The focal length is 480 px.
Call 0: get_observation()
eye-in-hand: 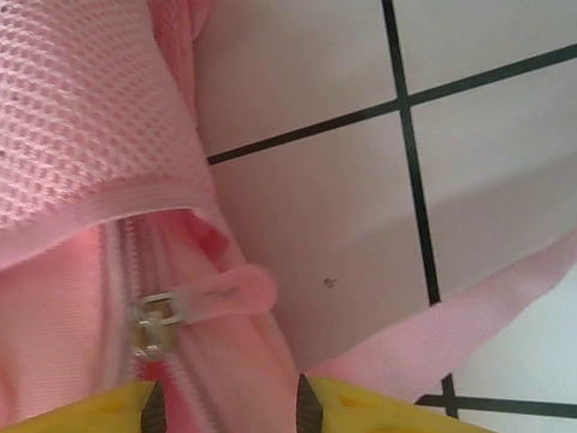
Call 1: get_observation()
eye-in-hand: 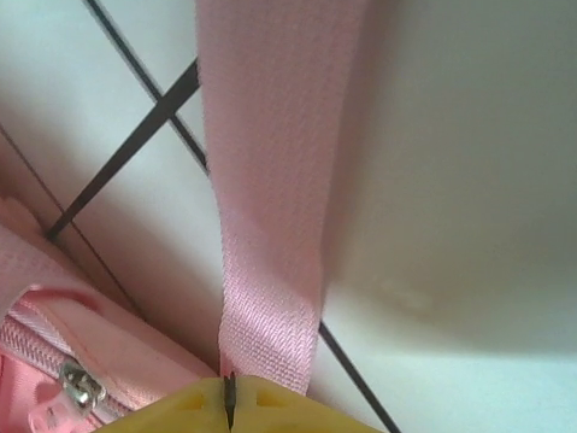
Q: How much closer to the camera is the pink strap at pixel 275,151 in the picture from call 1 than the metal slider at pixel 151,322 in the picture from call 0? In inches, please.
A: 1.9 inches
